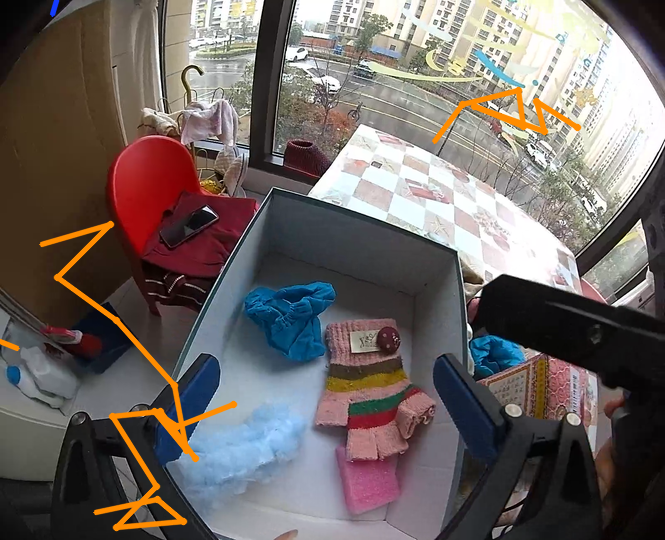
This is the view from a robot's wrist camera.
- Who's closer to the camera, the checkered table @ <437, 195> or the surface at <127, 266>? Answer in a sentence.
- Between the checkered table @ <437, 195> and the surface at <127, 266>, the one closer to the camera is the checkered table @ <437, 195>.
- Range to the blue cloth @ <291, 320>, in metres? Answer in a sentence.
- The distance from the camera to the blue cloth @ <291, 320> is 0.219m.
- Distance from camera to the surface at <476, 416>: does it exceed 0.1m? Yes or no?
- no
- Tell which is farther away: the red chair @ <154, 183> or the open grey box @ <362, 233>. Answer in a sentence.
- As for the red chair @ <154, 183> and the open grey box @ <362, 233>, the farther away is the red chair.
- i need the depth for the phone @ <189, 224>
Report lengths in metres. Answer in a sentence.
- From the viewpoint of this photo, the phone @ <189, 224> is 0.603m away.
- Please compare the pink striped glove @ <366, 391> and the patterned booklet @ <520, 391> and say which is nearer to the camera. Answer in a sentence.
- Of the pink striped glove @ <366, 391> and the patterned booklet @ <520, 391>, nearest the camera position is the patterned booklet.
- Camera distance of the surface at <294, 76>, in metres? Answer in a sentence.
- Judging by eye, the surface at <294, 76> is 0.731m from the camera.
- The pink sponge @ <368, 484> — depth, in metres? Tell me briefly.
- The pink sponge @ <368, 484> is at a depth of 0.174m.
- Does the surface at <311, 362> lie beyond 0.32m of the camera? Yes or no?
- no
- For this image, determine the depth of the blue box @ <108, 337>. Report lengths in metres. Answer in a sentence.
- The range from the camera to the blue box @ <108, 337> is 0.637m.
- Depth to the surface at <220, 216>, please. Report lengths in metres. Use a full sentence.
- The distance from the camera to the surface at <220, 216> comes out to 0.649m.
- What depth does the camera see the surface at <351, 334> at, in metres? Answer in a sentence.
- The surface at <351, 334> has a depth from the camera of 0.256m.
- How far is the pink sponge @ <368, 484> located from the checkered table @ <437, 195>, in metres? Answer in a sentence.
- distance from the pink sponge @ <368, 484> to the checkered table @ <437, 195> is roughly 0.508m
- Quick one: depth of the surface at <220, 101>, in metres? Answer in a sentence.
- The distance between the lens and the surface at <220, 101> is 0.586m.
